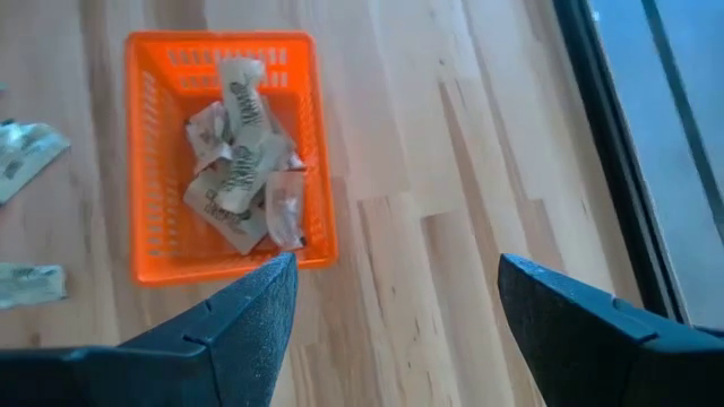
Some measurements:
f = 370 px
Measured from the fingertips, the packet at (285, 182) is 0.172 meters away.
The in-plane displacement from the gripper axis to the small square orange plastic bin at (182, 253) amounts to 0.138 meters to the left and 0.065 meters down.
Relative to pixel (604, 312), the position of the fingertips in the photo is higher.
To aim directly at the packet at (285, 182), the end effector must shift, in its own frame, down.
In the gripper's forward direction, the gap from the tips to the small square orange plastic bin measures 0.129 meters.
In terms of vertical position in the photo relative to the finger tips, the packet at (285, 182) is further up.
